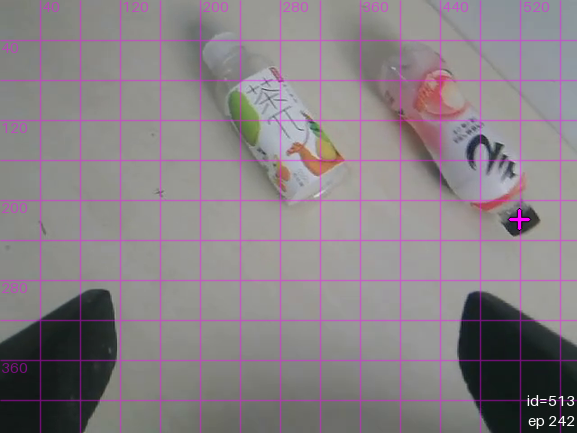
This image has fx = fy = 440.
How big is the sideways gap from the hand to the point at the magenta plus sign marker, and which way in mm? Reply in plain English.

Taken left-right from the claw, the point at the magenta plus sign marker is located 225 millimeters to the right.

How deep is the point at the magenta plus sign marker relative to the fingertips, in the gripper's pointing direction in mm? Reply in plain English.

The approach depth from the fingertips to the point at the magenta plus sign marker is about 291 millimeters.

